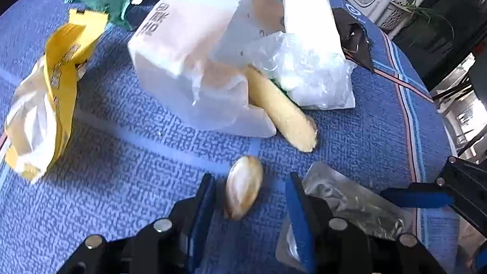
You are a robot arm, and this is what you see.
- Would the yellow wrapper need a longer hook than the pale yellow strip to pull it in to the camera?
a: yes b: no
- b
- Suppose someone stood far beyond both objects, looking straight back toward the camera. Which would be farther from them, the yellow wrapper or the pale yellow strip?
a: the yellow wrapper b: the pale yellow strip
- a
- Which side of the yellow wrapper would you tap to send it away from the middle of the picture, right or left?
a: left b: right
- b
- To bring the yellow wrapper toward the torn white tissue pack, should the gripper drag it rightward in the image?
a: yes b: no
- a
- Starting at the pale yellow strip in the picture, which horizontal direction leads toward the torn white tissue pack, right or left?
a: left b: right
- a
